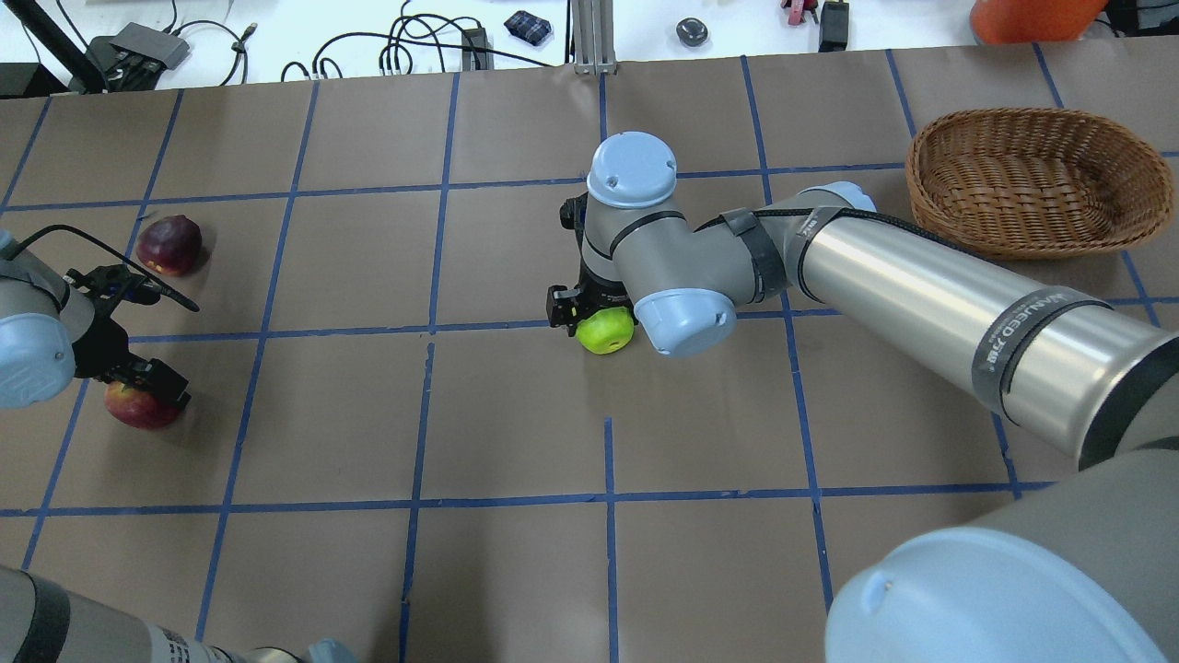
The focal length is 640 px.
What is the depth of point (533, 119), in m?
1.039
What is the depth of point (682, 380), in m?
0.843
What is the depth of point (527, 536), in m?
0.773
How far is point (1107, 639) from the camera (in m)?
0.176
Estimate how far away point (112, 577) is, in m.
0.779
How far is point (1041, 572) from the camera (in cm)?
19.4
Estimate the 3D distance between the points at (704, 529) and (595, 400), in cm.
20.8
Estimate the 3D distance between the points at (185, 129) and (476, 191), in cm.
52.9
